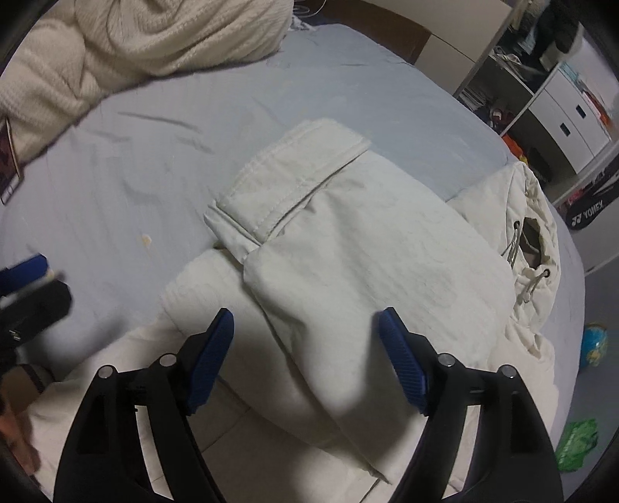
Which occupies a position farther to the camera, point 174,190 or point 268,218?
point 174,190

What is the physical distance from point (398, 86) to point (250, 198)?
2.085 ft

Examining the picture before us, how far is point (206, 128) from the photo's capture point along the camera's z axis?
276 millimetres

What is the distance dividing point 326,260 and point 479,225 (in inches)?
9.42

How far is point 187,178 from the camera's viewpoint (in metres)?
0.231

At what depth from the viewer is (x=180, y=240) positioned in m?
0.198

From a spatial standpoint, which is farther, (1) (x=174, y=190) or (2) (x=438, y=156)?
(2) (x=438, y=156)

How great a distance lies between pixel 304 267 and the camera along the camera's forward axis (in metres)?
0.118

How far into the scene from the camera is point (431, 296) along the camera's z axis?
4.33 inches

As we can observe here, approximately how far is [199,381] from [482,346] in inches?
5.68

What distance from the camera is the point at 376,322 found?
4.19 inches

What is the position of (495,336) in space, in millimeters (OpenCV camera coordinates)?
(121, 55, 112)

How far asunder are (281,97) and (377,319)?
1.301 feet

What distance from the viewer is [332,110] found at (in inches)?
14.33

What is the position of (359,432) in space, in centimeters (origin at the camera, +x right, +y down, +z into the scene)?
(2.3, 8.3, 8.4)

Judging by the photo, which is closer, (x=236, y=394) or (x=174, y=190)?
(x=236, y=394)

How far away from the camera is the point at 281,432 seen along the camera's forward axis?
12.9 cm
